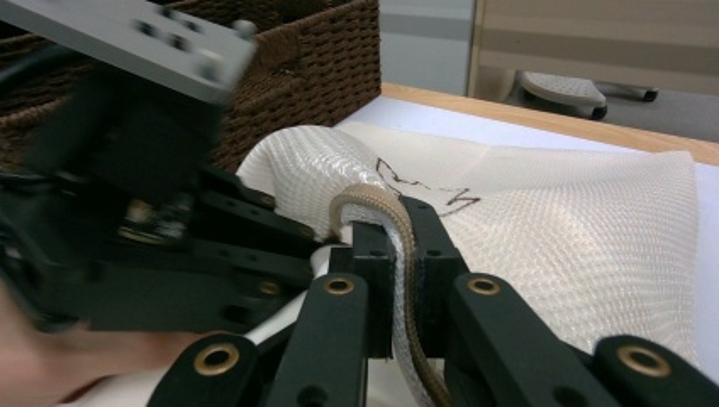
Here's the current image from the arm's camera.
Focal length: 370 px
The camera sees the point at column 117, row 273 at a depth of eleven centimetres.
Looking at the point at column 289, row 66 and the point at column 80, row 17, the camera sits closer to the point at column 80, row 17.
The distance from the camera to the point at column 117, row 224 is eleven centimetres.
Of the two, the point at column 104, row 51 and the point at column 104, row 194, the farther is the point at column 104, row 194.
The 3D distance between the point at column 104, row 194 and the point at column 80, row 17 comes to five centimetres.
